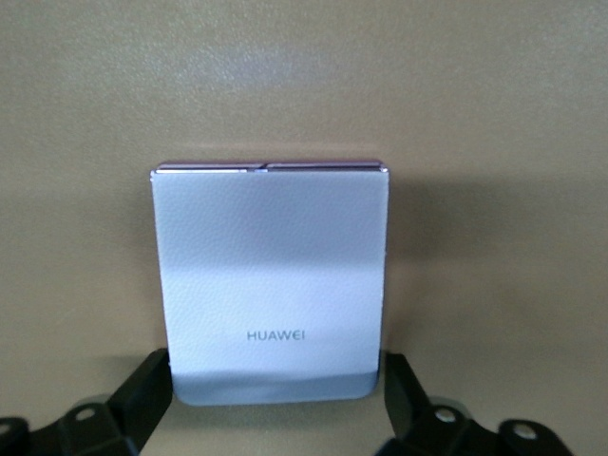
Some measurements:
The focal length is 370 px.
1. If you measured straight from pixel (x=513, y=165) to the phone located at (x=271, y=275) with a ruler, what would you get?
9 centimetres.
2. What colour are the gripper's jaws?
The gripper's jaws are black.
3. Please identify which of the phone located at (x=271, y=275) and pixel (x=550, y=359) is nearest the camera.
The phone located at (x=271, y=275).
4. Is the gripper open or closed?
The gripper is open, with its two jaws spread wide apart.
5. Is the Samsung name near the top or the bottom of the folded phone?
Near the bottom, but it says HUAWEI.
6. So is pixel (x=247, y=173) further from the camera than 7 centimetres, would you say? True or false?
True.
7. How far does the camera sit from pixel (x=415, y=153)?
13 centimetres.
